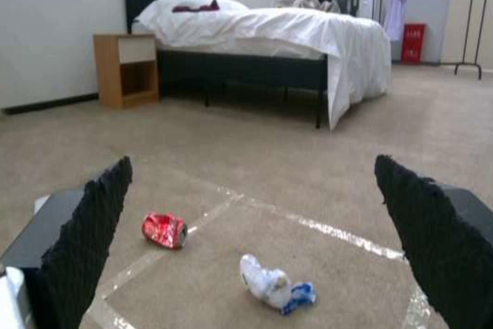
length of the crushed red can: 139 mm
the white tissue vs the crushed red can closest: the white tissue
